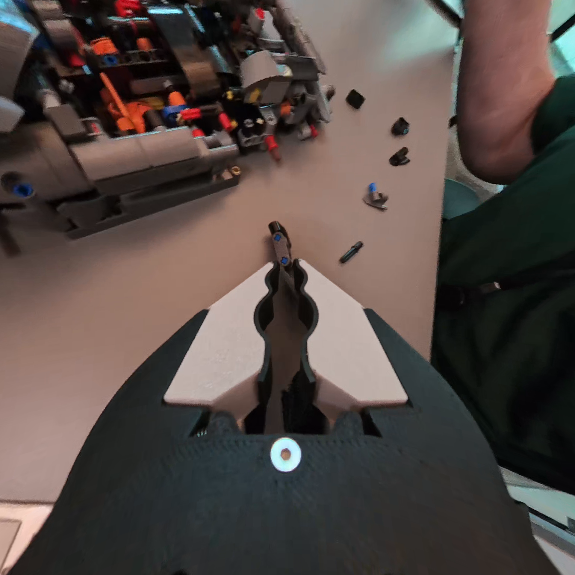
camera range to the surface at (6, 166): 0.084m
range to the surface at (81, 363): 0.118m
the surface at (81, 363) distance from the surface at (527, 376): 0.353m
the surface at (62, 305)/the surface at (373, 268) farther from lens: The surface at (373, 268)
closer to camera (the surface at (527, 376) vs the surface at (42, 432)): The surface at (42, 432)
